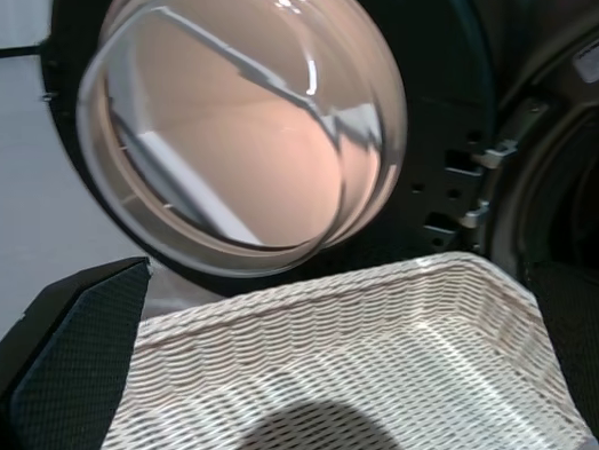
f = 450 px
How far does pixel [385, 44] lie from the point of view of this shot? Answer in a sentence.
In camera coordinates, pixel [385, 44] has a depth of 33.7 cm.
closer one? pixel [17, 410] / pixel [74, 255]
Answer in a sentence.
Looking at pixel [17, 410] and pixel [74, 255], what sits nearer the lens is pixel [17, 410].
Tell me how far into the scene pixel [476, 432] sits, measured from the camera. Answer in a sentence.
The estimated depth of pixel [476, 432] from the camera is 34.5 cm.
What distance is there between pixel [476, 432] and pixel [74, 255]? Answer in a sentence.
The Euclidean distance from pixel [476, 432] to pixel [74, 255] measures 76.7 cm.
